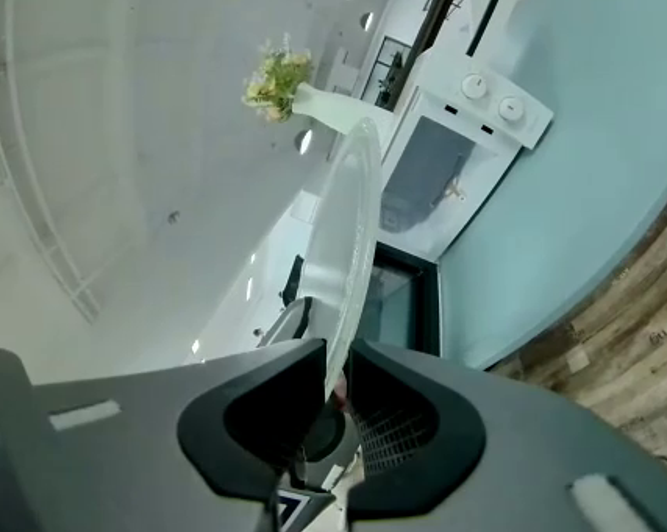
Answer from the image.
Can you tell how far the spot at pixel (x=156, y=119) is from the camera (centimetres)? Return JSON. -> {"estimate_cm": 219.6}
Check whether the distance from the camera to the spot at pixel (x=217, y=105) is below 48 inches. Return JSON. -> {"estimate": false}
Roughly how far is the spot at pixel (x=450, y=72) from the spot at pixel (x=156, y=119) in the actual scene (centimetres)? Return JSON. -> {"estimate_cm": 342.9}
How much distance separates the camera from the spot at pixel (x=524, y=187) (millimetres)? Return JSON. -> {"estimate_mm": 333}
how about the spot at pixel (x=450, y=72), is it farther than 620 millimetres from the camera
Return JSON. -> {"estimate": false}
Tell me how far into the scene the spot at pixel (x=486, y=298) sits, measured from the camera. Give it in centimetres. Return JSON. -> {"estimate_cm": 36.7}
